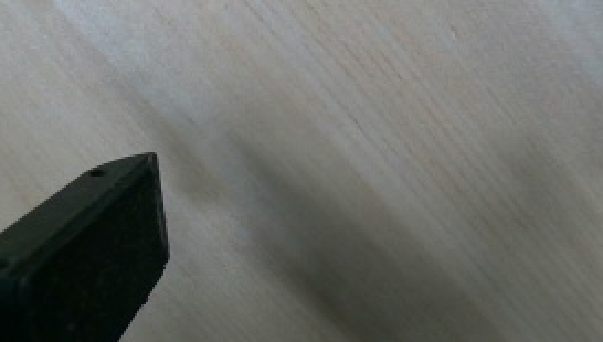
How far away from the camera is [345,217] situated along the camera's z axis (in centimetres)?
11.7

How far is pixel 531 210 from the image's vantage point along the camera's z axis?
4.43 inches

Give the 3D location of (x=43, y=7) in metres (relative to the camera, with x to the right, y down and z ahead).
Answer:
(-0.056, -0.036, 0.109)

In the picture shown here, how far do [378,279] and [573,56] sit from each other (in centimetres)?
7.0

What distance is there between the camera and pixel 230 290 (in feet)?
0.411

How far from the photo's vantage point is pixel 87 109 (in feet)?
0.378

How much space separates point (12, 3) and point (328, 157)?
0.253ft

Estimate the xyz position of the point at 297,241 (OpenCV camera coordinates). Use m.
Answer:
(-0.001, 0.017, 0.120)

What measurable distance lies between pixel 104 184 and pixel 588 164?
103 millimetres

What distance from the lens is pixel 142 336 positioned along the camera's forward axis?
5.16 inches

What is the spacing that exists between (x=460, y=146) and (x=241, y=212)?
5.5 centimetres

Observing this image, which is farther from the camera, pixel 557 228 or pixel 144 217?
pixel 557 228

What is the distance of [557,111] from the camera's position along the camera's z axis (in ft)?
0.345

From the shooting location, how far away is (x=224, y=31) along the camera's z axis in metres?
0.107

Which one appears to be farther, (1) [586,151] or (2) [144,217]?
(1) [586,151]

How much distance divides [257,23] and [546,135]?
7.2 cm

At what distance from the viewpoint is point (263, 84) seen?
0.361 ft

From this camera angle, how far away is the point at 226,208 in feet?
0.391

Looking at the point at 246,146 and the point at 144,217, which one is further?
the point at 246,146

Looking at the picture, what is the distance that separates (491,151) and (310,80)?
46 mm

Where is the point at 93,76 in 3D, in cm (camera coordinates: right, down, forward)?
(-4.7, -2.2, 11.3)
